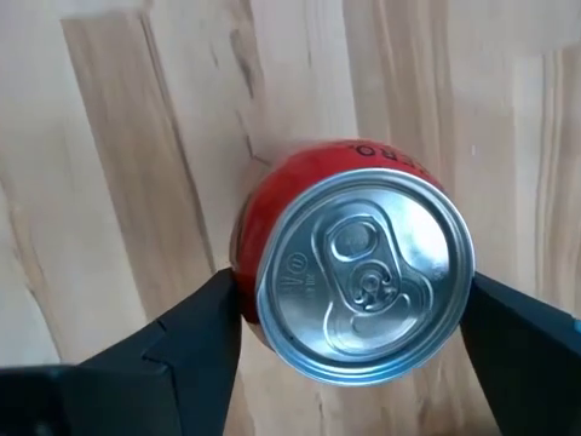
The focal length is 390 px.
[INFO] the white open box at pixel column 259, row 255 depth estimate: Not in view
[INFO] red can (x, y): column 363, row 267
